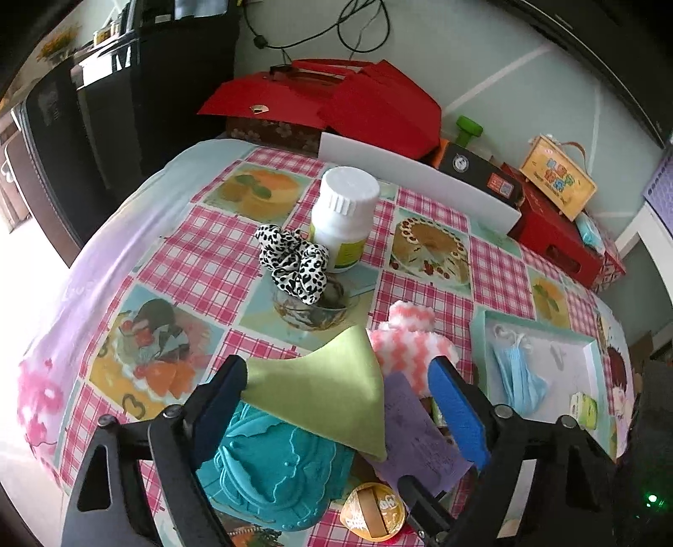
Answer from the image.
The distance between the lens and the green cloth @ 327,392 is 0.120 meters.
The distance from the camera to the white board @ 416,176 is 0.403 meters.
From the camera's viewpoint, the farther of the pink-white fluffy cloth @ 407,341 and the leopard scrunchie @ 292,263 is the leopard scrunchie.
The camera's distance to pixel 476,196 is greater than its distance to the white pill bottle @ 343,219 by 0.187 meters.
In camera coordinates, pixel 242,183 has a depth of 0.319 meters.
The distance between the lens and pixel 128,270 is 0.213 meters.
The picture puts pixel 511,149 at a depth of 0.518 meters.
